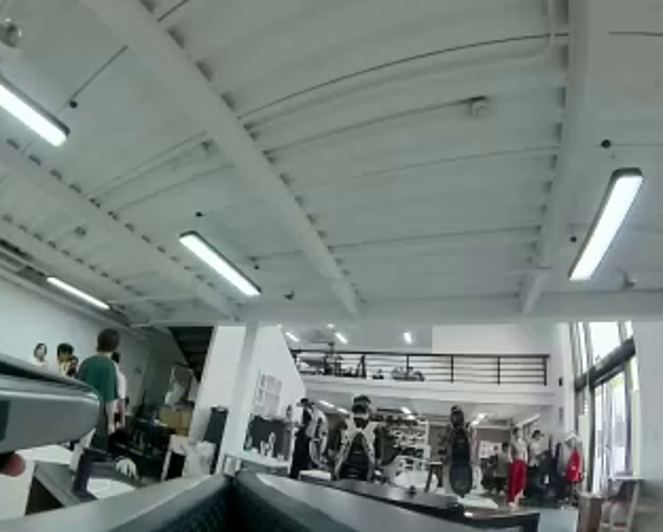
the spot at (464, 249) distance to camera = 3.1 m
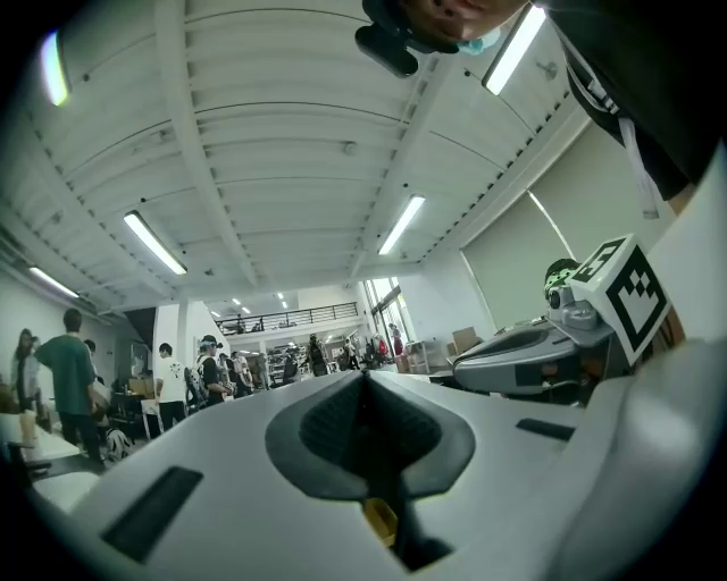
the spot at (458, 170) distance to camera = 2.0 m
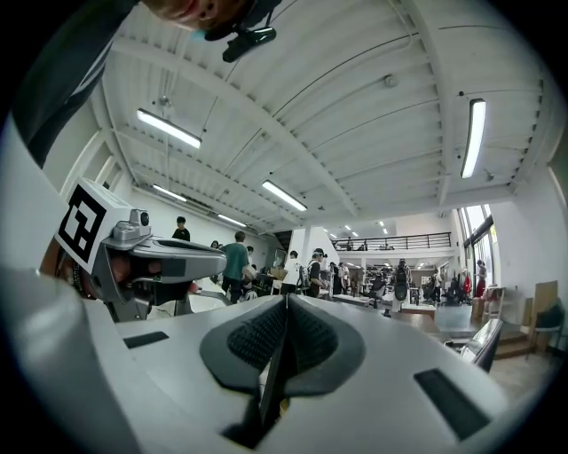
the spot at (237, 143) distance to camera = 2.1 m
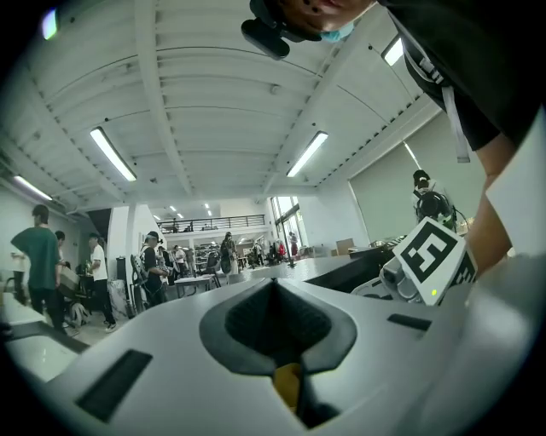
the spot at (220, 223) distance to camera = 4.5 m
